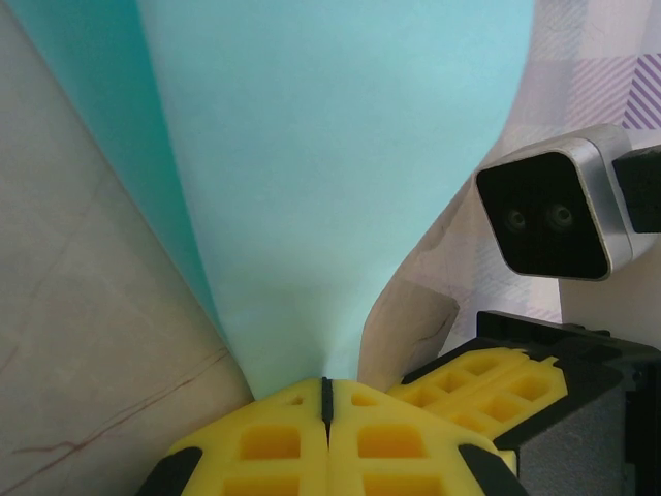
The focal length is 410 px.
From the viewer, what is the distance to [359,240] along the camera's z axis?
0.300ft

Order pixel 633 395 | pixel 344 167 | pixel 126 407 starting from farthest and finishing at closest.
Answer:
pixel 633 395 → pixel 344 167 → pixel 126 407

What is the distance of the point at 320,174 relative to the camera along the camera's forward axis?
78mm

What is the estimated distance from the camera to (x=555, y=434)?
8.9cm

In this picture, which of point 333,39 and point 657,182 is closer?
point 333,39

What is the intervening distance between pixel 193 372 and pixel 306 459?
0.078 ft

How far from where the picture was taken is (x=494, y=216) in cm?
14.3

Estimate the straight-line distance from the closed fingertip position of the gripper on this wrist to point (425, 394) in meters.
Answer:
0.042

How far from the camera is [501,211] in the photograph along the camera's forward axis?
139mm

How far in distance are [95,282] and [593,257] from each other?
126 mm

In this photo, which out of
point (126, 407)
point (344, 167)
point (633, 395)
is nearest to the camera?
point (126, 407)

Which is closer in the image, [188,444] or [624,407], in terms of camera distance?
[188,444]

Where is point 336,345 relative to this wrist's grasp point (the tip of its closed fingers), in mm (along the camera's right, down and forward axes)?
(2, -13, 1)

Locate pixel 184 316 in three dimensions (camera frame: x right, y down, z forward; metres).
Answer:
(-0.023, 0.011, 0.065)

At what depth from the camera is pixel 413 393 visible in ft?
0.404

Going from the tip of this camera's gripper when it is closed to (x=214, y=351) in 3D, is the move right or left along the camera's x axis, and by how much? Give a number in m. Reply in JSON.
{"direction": "left", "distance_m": 0.020}

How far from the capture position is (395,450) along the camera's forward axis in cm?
7.3

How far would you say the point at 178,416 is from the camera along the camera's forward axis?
0.224ft

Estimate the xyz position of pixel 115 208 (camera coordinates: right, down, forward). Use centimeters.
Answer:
(-2.8, -0.5, 5.3)

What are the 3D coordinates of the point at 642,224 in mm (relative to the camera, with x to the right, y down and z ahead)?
(88, -7, 111)

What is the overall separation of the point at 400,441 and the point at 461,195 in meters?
0.093

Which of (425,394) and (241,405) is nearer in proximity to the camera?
(241,405)

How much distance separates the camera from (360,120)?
83 mm

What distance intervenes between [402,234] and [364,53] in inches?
1.74

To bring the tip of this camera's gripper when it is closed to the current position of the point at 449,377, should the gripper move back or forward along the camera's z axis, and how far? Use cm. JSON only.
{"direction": "forward", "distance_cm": 3.2}

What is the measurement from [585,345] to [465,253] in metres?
0.052

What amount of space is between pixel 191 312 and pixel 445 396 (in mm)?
82
